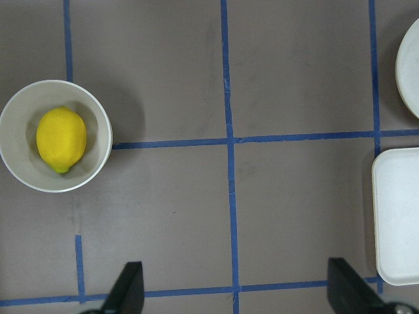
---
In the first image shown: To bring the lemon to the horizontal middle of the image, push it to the right.
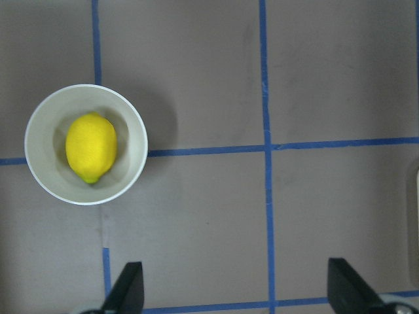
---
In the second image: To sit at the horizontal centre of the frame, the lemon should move right.
